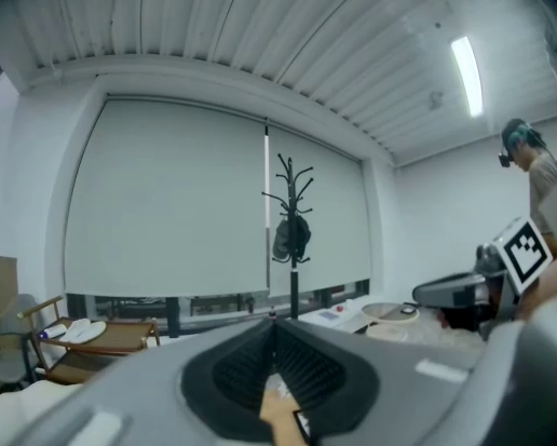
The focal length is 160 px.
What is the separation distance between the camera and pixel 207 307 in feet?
4.084

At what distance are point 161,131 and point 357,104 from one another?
87.76 inches

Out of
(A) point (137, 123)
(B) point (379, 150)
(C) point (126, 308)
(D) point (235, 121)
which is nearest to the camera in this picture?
(C) point (126, 308)

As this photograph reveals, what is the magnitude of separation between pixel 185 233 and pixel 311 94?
80.00 inches

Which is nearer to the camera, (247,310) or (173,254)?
(173,254)

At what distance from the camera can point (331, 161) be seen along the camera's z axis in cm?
214.7

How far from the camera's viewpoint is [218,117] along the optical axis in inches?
56.96

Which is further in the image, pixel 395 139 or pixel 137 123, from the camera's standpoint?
pixel 395 139

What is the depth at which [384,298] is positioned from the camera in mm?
2020

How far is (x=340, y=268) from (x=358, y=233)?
62.4 centimetres

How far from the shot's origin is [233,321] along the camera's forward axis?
1.309 meters

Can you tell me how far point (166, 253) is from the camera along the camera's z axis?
1.052 metres

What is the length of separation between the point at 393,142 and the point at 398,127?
1.246 ft

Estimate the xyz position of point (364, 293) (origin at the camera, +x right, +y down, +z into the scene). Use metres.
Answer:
(1.361, 1.078, 2.266)

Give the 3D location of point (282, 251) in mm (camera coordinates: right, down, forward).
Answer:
(26, 185, 1063)

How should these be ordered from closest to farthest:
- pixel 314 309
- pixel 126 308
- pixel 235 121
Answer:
1. pixel 126 308
2. pixel 235 121
3. pixel 314 309

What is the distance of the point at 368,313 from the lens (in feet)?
4.601

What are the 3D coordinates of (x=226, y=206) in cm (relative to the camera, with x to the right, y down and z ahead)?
(-44.4, -14.3, 134.7)

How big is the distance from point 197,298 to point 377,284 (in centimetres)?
237.5

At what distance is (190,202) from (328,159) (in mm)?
1798

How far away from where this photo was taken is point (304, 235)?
1.026 meters

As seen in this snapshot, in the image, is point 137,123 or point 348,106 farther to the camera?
point 348,106

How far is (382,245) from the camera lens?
84.80 inches
